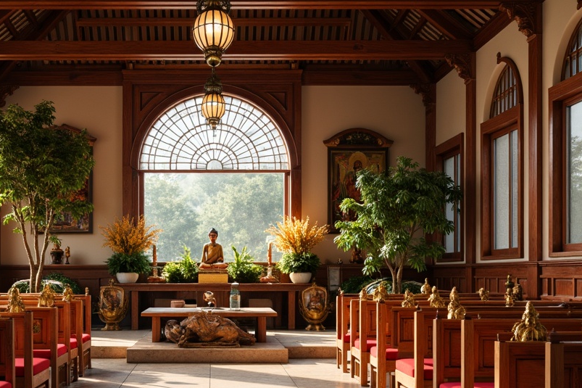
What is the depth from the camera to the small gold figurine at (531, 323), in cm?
343.9
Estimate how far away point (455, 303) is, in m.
4.668
